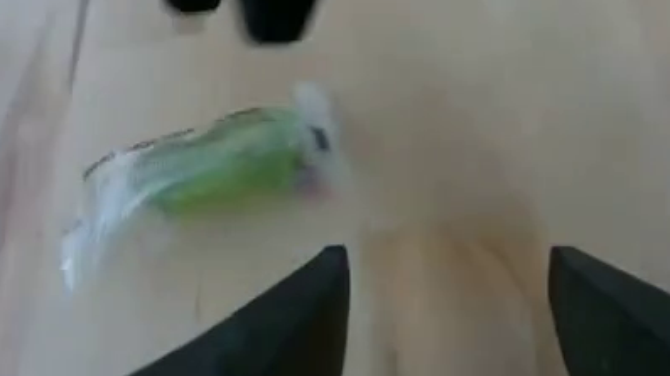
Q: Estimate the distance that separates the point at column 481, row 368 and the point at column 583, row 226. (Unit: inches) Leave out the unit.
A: 1.6
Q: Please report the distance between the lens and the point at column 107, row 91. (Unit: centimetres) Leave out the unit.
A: 17.9
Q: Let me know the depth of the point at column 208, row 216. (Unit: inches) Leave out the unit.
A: 5.9
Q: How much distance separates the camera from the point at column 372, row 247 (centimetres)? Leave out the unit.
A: 13.5
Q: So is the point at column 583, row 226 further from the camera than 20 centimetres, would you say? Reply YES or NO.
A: NO
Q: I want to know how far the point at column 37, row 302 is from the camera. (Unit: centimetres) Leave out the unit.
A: 15.1
